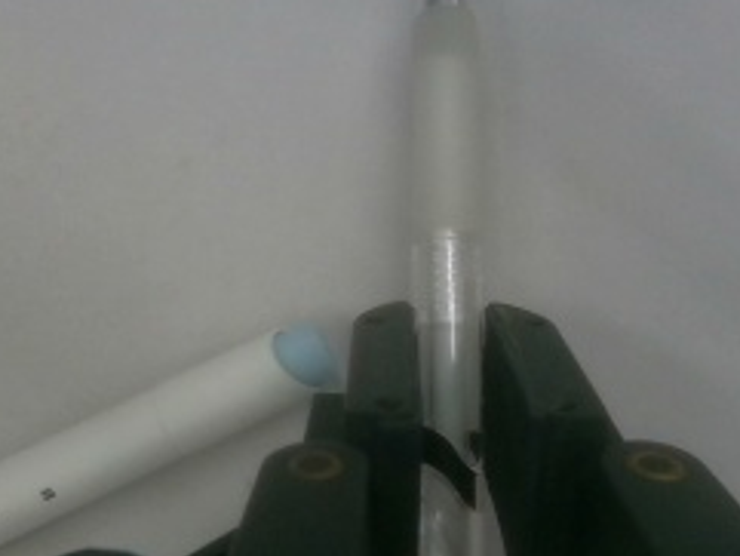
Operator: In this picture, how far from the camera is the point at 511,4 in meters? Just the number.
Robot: 0.132
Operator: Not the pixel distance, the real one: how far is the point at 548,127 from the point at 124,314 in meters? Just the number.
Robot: 0.086
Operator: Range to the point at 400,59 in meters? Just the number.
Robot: 0.130
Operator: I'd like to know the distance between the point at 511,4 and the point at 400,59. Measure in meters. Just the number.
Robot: 0.024
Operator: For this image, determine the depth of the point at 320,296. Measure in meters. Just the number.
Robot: 0.122
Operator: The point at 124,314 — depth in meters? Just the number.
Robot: 0.123
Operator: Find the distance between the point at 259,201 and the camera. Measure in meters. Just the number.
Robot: 0.126
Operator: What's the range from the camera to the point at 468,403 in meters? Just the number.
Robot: 0.088
